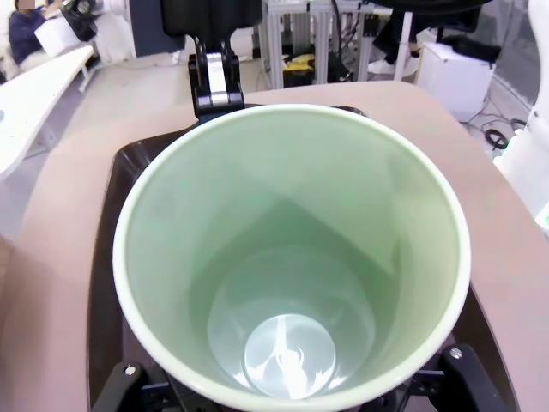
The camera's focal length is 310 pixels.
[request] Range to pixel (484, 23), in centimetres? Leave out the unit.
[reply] 230.8
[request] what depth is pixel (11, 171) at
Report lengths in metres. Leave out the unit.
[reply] 0.408
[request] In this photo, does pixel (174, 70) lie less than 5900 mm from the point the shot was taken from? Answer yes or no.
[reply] Yes
